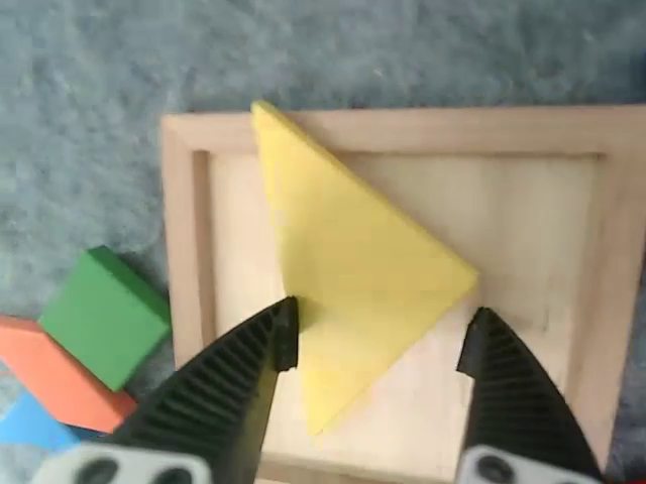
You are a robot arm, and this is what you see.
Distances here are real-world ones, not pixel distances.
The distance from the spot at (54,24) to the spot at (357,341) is 139 millimetres.
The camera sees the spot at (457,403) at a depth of 141 millimetres.
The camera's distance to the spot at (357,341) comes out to 135 millimetres.
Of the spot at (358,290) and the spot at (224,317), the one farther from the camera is the spot at (224,317).
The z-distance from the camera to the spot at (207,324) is 154 millimetres.
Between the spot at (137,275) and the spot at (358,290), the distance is 80 millimetres.
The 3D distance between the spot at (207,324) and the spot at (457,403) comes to 84 millimetres.
